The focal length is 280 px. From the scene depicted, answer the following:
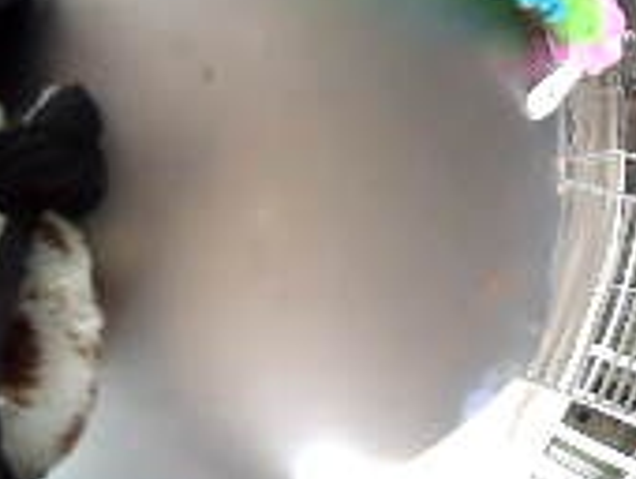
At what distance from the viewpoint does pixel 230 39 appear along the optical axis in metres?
0.064

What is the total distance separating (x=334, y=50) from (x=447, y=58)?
0.067 metres

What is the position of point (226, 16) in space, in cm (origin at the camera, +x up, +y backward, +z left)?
(6.1, -6.2, 2.6)

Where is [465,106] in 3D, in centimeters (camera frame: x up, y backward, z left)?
(6.5, -12.0, -7.3)

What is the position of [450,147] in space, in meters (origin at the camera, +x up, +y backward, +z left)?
(0.042, -0.118, -0.061)

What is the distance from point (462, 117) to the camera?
119 mm

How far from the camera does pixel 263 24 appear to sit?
0.068 metres

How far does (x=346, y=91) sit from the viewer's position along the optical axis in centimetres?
8.6

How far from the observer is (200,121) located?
0.065 m

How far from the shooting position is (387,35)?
91 mm

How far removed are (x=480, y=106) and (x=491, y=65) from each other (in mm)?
35

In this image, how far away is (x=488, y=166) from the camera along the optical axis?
13.5 centimetres

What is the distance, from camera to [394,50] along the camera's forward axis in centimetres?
9.4

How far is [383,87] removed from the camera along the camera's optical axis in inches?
3.68
